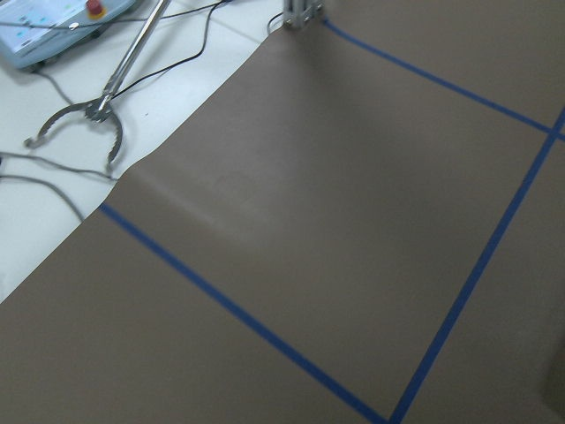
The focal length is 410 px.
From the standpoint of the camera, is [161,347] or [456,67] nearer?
[161,347]

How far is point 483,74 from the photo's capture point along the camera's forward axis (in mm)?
560

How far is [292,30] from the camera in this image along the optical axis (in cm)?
60.9

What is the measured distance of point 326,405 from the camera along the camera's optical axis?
15.30 inches

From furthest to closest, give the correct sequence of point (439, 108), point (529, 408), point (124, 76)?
point (124, 76)
point (439, 108)
point (529, 408)

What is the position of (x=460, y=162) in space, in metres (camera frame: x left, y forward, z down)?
(-0.217, 0.500, -0.062)

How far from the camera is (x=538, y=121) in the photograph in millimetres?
523

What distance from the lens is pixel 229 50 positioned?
2.404 feet

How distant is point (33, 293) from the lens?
1.460 ft

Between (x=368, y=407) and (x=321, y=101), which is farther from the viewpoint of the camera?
(x=321, y=101)

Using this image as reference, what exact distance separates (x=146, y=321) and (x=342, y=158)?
0.293m

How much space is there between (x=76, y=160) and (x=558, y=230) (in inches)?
26.25

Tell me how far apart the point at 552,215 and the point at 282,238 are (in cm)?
30.9

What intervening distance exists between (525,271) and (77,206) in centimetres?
59.2

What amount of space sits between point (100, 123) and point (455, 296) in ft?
1.924

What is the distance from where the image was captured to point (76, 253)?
0.464 m

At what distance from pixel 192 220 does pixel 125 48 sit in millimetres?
445

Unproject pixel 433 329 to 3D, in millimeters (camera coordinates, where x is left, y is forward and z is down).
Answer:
(-153, 416, 117)

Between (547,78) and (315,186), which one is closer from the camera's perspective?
(315,186)

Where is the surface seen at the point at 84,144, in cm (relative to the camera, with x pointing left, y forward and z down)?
(31.7, 65.6, -11.1)

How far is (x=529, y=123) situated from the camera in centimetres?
52.2

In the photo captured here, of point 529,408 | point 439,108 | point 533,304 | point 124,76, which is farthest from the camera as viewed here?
point 124,76

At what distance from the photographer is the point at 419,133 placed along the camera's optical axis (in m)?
0.522
